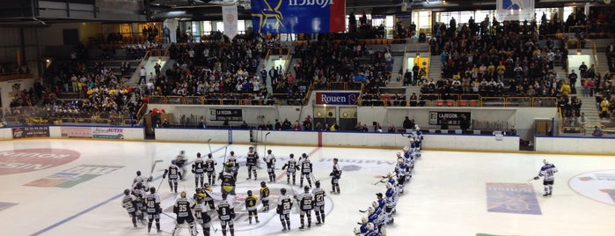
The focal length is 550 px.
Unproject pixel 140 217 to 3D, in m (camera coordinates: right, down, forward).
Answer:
(-4.86, 2.90, 15.90)

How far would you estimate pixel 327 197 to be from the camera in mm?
18391

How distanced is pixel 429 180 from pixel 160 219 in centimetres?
975

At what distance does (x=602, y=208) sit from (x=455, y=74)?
1526cm

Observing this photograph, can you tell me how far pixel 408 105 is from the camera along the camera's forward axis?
28.9 metres

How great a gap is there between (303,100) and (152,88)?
407 inches

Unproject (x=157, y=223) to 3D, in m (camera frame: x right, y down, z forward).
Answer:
(-4.17, 2.93, 15.26)

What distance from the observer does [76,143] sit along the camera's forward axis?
30219mm

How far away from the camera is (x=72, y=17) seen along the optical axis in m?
21.1

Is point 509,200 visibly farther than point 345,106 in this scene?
No

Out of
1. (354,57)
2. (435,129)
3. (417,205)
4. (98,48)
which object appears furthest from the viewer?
(98,48)

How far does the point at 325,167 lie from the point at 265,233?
8317mm

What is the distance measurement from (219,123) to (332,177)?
1415 cm

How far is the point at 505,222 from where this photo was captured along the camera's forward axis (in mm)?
15438

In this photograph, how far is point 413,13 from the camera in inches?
1715

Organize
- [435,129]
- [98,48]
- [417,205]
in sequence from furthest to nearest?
1. [98,48]
2. [435,129]
3. [417,205]

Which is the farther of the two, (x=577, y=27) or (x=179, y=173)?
(x=577, y=27)

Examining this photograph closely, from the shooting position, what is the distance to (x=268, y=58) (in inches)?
1443

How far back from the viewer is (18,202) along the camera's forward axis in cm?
1870

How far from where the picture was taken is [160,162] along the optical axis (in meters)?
24.7

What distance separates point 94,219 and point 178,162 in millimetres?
4587

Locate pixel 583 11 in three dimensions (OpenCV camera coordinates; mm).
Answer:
(18881, -7246, 37375)

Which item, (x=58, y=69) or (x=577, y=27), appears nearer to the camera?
(x=577, y=27)
